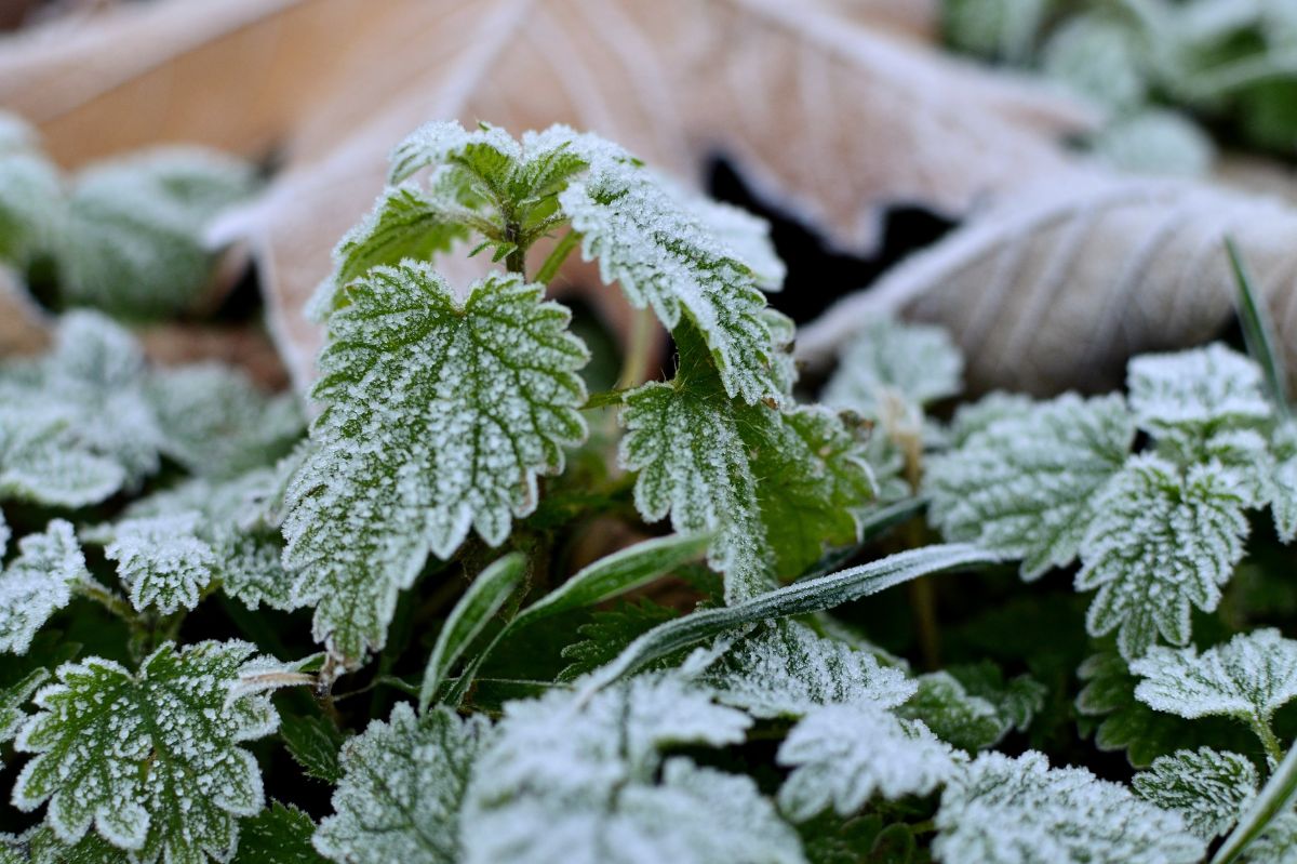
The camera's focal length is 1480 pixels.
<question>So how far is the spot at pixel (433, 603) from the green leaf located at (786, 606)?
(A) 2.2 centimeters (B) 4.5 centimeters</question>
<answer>B</answer>
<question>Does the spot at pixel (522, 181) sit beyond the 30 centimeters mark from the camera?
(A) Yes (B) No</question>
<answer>B</answer>
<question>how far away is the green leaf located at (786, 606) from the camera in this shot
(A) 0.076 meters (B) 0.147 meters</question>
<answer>B</answer>
